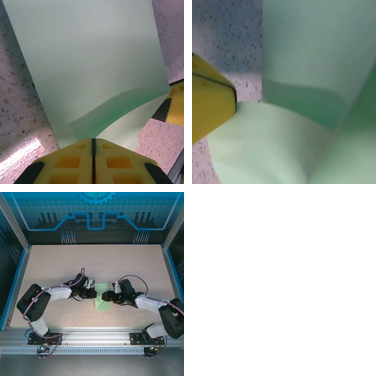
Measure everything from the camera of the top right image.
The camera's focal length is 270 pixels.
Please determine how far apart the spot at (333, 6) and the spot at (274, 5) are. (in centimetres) 4.4
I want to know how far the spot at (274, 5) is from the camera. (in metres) 0.170
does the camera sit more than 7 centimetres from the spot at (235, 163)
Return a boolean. true
